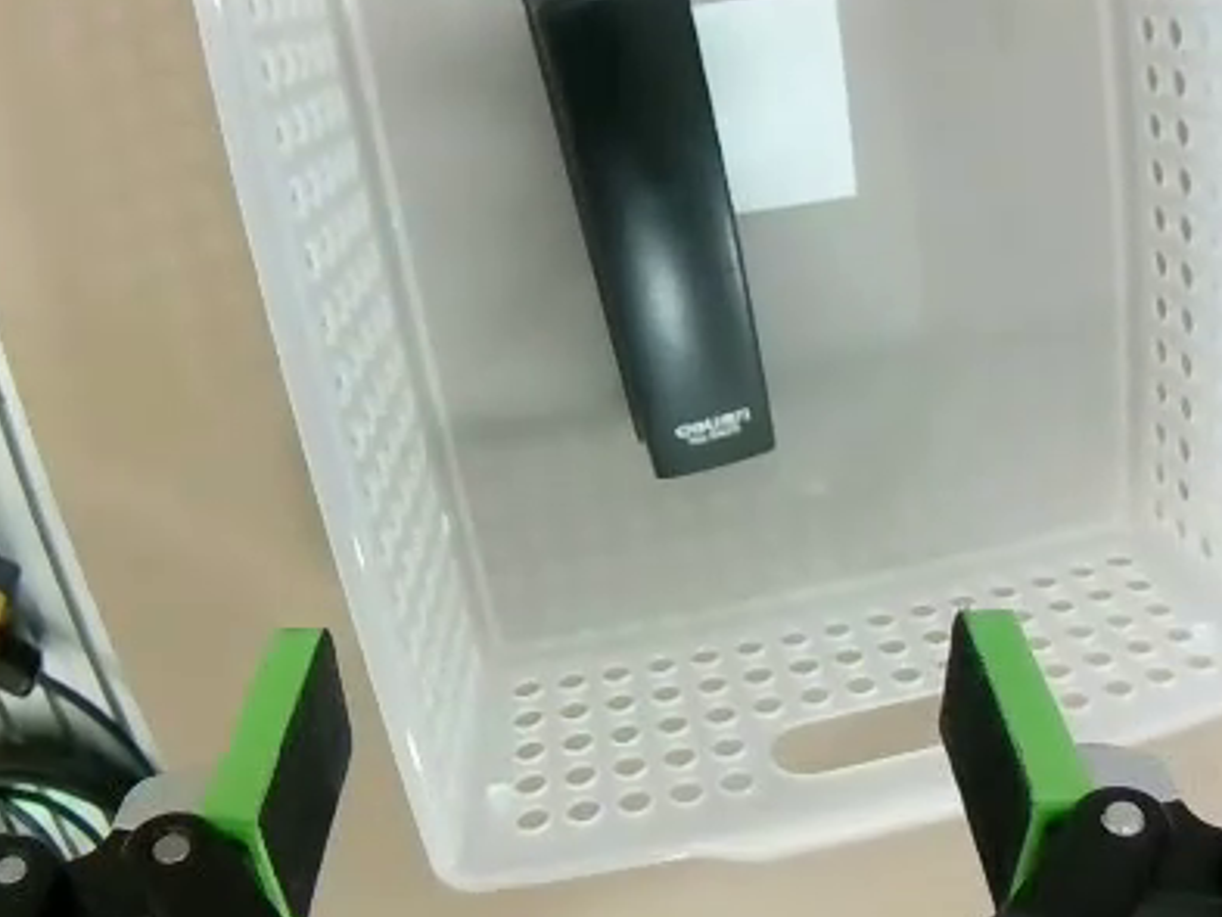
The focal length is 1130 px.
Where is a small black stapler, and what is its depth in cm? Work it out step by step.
Pixel: (648, 200)
Edge pixels: (580, 218), (725, 181)
Apparent span = sqrt((725 - 580)**2 + (218 - 181)**2) = 150 px
Real span ~ 2.9 cm
Depth = focal length * real span / apparent span = 1130 * 2.9 / 150 = 21.8 cm
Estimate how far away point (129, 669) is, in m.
0.293
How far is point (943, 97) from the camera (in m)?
0.265
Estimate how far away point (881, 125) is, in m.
0.265
